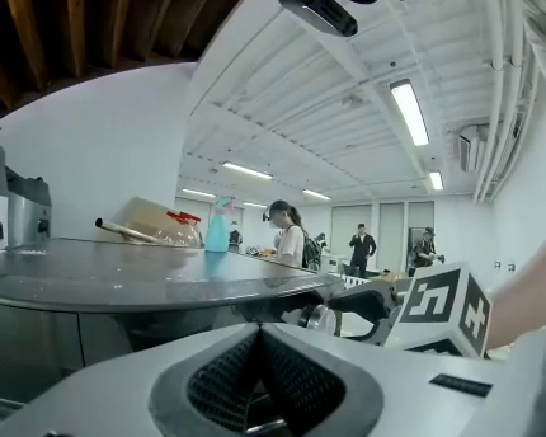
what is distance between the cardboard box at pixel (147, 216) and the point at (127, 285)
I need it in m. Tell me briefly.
roughly 1.36 metres
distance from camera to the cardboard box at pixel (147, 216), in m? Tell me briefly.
1.27 metres or so.
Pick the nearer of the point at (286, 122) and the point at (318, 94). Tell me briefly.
The point at (318, 94), it seems.
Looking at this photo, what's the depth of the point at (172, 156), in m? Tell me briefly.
1.57 metres from the camera.
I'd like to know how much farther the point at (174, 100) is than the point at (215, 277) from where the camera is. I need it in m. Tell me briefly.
Approximately 1.26 metres.
